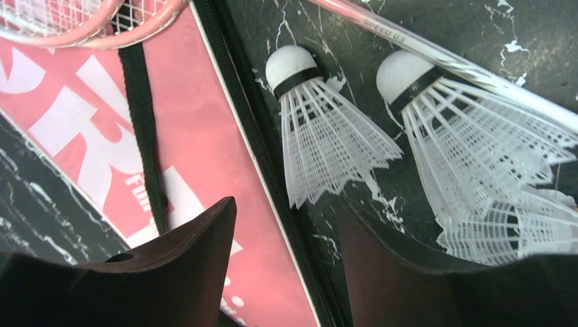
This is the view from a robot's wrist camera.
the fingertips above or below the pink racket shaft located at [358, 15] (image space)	Below
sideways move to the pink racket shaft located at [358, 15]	Right: 1.3 in
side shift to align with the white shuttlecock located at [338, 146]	Right: 1.2 in
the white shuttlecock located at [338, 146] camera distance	7.1 in
